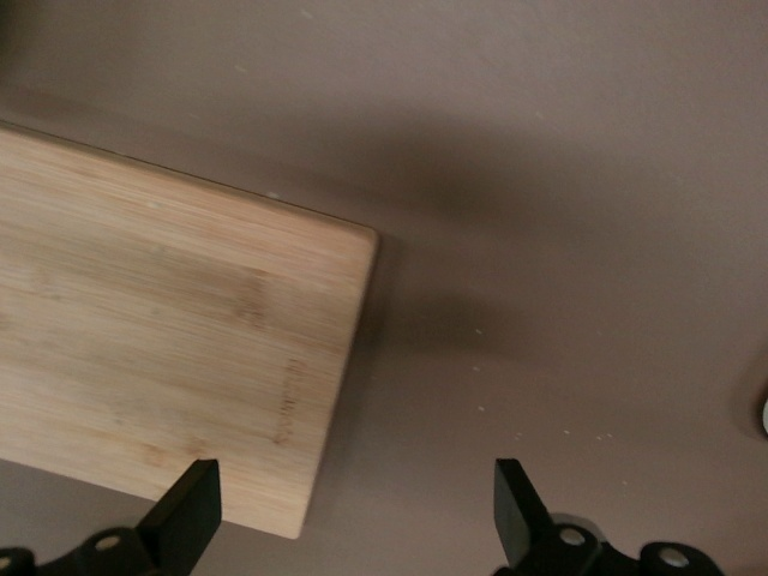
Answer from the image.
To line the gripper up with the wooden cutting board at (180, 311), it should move 10.7cm to the left and 4.3cm up.
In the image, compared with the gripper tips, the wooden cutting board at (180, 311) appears higher.
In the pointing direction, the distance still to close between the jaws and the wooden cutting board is 10.3cm.
